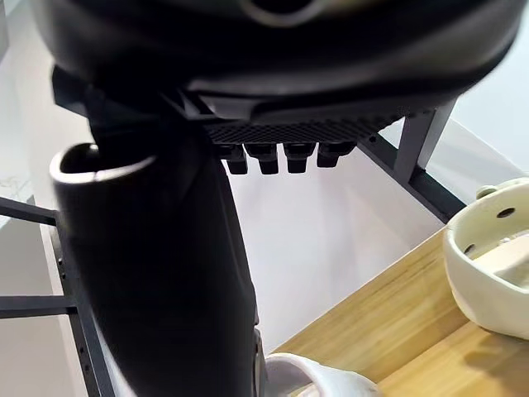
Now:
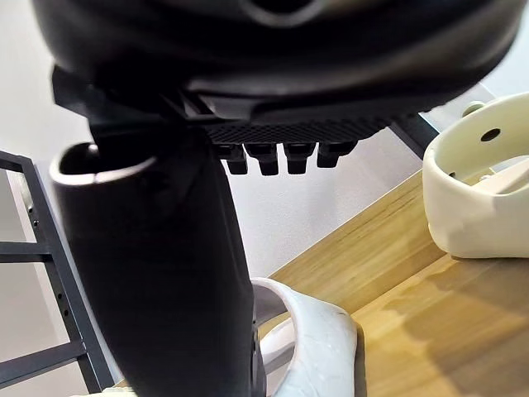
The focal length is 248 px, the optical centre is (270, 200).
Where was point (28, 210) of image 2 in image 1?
[58, 263]
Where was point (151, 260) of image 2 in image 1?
on the gripper
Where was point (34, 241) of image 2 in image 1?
[61, 293]
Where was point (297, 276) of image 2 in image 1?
[321, 339]
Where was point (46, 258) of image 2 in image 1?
[71, 310]
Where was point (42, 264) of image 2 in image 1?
[67, 316]
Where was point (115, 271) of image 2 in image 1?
on the gripper
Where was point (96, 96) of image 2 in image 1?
on the gripper
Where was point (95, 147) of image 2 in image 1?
on the gripper
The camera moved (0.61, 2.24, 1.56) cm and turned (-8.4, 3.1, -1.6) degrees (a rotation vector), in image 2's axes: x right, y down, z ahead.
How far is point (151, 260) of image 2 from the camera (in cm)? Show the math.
Match in image 1: it moves with the camera, so can't triangulate
Estimated depth ≈ 5.2 cm
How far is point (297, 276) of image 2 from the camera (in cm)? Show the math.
Match in image 1: (321, 339)
Lens distortion: small
Corrected for the turn = (321, 339) rotated by (8.4, -3.1, 1.6) degrees = (301, 295)
Disparity in y = 295 - 276 = 19 px
Pixels from centre = 295 - 200 = 95 px
Depth = (focal length * move down - pixels from centre * move ahead) / disparity = (248 * 2.24 - 95 * 1.56) / 19 = (555.52 - 148.2) / 19 = 407.32 / 19 = 21.4 cm
